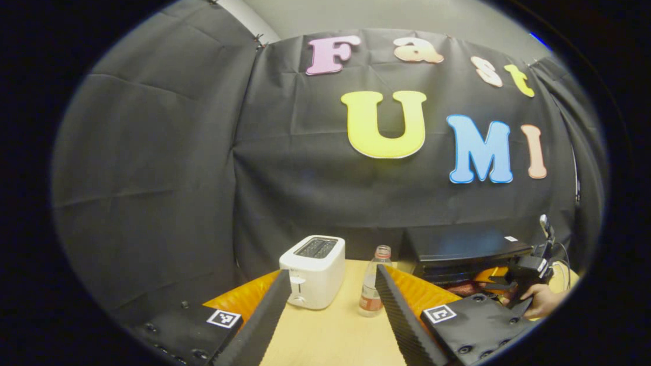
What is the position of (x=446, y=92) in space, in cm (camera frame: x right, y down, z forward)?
(55.2, -47.6, 63.0)

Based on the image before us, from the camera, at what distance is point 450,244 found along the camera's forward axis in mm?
387

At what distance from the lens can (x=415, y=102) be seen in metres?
0.67

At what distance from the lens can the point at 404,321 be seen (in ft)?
0.21

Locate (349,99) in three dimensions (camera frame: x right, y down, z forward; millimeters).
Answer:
(104, -411, 728)

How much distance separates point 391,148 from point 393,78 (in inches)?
15.34

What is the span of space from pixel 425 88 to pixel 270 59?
2.836 feet

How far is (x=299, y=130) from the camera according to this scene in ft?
2.54

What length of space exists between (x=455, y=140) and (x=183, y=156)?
3.512 feet

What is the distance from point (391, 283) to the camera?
0.11 metres

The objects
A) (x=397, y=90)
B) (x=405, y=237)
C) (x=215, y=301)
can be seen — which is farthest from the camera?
(x=397, y=90)

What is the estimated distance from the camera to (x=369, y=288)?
365 mm

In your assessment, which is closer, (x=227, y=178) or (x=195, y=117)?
(x=195, y=117)

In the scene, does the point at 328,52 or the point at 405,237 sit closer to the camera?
the point at 405,237

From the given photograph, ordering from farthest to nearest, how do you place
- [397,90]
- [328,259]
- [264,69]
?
[264,69] → [397,90] → [328,259]

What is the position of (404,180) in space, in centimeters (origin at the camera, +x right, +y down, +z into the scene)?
(30.8, -1.3, 68.8)

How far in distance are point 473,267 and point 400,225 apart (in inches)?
15.71

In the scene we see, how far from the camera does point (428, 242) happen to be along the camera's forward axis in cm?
42.3

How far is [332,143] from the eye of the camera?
74.8 centimetres

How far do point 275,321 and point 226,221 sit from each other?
2.442 ft

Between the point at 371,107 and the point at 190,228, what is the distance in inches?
35.17

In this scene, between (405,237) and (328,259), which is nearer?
(328,259)

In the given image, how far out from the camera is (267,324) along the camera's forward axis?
75mm
